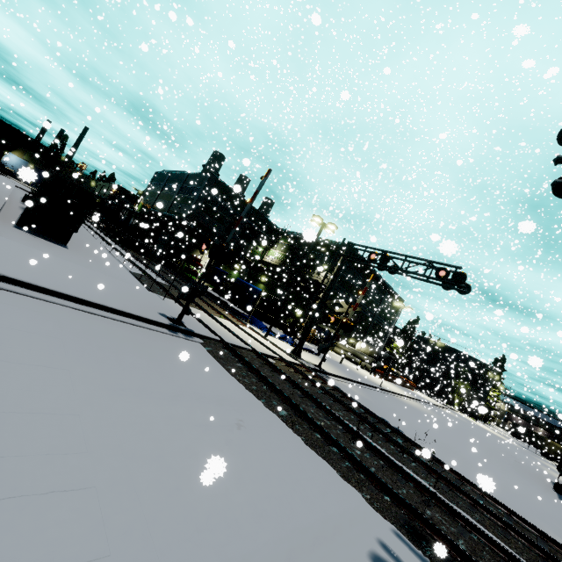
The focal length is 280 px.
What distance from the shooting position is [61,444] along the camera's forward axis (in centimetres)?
370

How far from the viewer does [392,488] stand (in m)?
6.71

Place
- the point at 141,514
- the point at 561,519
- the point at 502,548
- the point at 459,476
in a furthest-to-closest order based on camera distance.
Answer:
the point at 561,519
the point at 459,476
the point at 502,548
the point at 141,514

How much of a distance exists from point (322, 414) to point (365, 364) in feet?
108

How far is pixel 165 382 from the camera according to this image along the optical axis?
6832 mm

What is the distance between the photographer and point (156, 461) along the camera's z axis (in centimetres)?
425

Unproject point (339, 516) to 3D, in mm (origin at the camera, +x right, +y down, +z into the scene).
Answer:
(1076, 4343, 5176)

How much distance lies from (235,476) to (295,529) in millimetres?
1210

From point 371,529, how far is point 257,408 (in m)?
3.80

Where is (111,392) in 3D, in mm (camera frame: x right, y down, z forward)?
(-3217, 2120, 5320)

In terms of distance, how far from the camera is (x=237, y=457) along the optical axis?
538 centimetres

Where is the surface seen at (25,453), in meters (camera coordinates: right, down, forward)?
(-3.03, 2.05, 3.34)

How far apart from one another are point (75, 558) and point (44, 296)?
7.54m

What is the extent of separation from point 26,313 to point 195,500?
5994mm

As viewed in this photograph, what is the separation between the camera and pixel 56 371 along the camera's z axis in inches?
201

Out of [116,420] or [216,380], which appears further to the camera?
[216,380]

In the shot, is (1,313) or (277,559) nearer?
(277,559)

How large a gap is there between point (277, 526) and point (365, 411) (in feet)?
36.3

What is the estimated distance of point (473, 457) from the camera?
58.2 feet

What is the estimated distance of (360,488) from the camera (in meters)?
6.54

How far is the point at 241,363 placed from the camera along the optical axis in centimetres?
1114

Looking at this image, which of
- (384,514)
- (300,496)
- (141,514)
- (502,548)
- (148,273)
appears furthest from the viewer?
(148,273)

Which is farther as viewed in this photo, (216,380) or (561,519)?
(561,519)
